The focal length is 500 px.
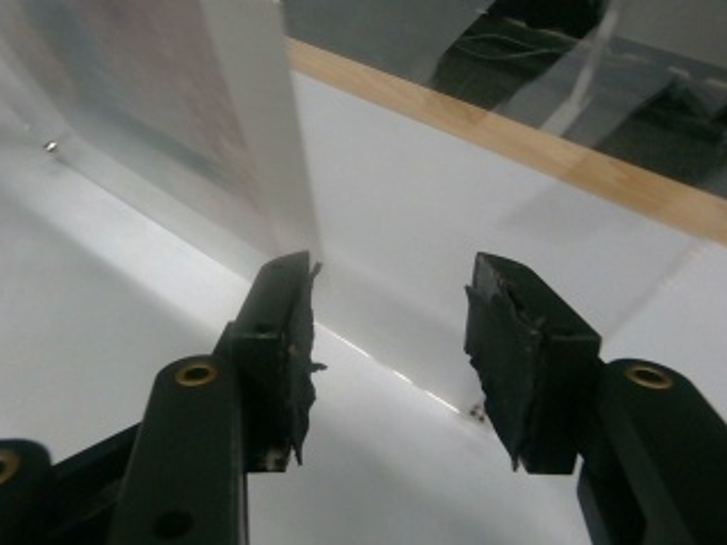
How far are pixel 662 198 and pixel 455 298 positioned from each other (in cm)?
21.3

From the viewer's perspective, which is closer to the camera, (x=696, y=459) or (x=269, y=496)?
(x=696, y=459)

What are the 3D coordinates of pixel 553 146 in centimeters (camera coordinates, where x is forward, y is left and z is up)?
(41.5, -15.7, 10.5)

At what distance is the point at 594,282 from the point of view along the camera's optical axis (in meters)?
0.291

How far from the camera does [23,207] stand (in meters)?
0.295

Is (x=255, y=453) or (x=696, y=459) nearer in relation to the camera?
(x=696, y=459)

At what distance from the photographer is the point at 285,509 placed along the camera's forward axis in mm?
196

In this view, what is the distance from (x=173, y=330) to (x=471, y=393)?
0.151m

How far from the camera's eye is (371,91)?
0.454 m

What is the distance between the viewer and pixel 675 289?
11.52 inches

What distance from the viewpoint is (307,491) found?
0.202 metres

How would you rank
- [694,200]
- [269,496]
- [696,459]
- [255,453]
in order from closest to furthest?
[696,459] → [255,453] → [269,496] → [694,200]

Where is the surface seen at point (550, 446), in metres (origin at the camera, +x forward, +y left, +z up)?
(0.079, -0.029, -0.027)

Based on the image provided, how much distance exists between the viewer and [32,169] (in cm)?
31.9

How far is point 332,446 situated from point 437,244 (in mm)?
140

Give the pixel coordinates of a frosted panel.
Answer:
(237, 137)

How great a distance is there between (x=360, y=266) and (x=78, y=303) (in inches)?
6.00

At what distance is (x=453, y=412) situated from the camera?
23.1cm
